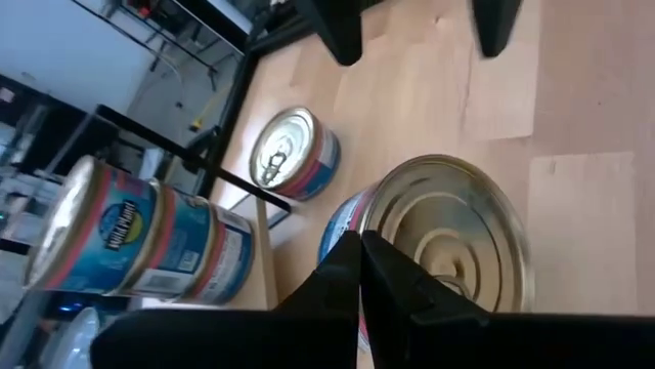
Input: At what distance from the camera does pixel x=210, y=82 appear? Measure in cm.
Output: 300.3cm
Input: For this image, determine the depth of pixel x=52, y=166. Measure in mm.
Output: 2599mm
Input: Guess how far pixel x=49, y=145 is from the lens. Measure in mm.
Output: 2615mm
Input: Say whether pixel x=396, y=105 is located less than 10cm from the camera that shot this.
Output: No
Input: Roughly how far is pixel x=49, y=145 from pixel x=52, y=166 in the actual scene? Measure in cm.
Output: 17.8cm
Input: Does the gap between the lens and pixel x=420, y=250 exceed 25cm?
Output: No
